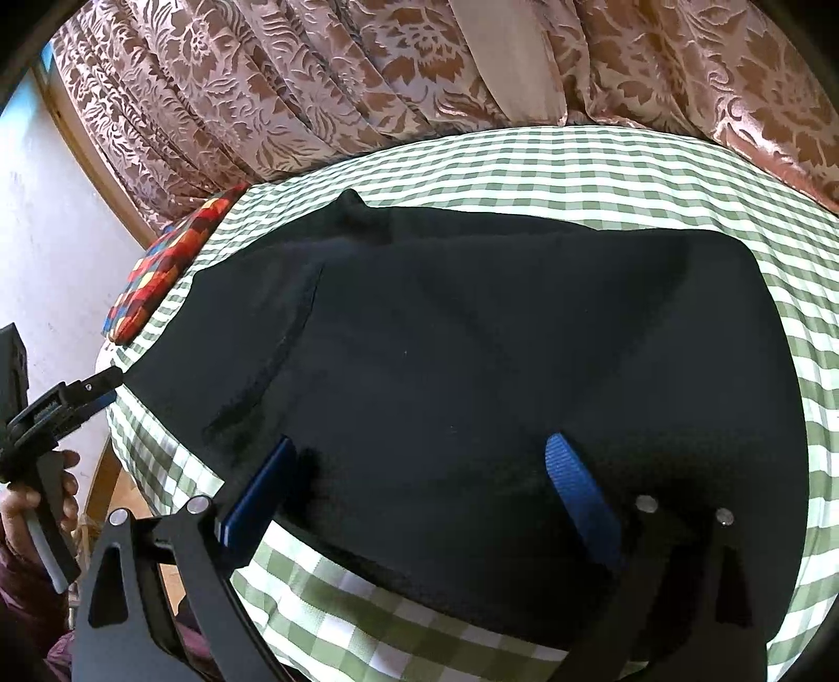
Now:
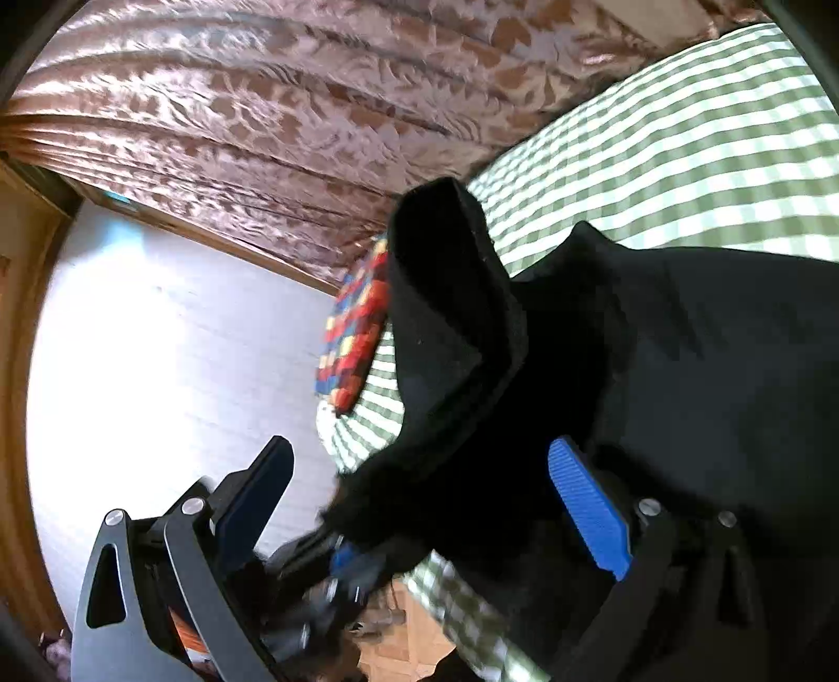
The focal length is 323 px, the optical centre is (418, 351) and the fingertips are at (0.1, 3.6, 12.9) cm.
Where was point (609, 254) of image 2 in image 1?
[359, 210]
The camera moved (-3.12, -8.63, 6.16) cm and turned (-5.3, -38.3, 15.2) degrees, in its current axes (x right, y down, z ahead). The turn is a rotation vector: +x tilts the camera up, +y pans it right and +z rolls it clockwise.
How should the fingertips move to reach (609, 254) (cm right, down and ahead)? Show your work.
In image 1: (359, 210)
Lens distortion: significant, but it mostly cancels in the depth
Corrected for the turn = (359, 210) rotated by (5.3, 38.3, -15.2) degrees = (542, 153)
Shift in y = 153 - 254 = -101 px
Pixels from centre = 153 - 351 = -198 px
Depth = (focal length · move down - pixels from centre · move ahead) / shift = (323 · (-8.63) - (-198) · 6.16) / (-101) = (-2787.49 - (-1219.68)) / (-101) = -1567.81 / (-101) = 15.5 cm
Right of the camera ≈ 10.9 cm
Down from the camera ≈ -5.6 cm
Offset = (right, down, depth) - fingertips = (10.9, -5.6, 15.5) - (0.1, 3.6, 12.9) = (10.8, -9.2, 2.6) cm
If I closed now, would that point be between the fingertips? no
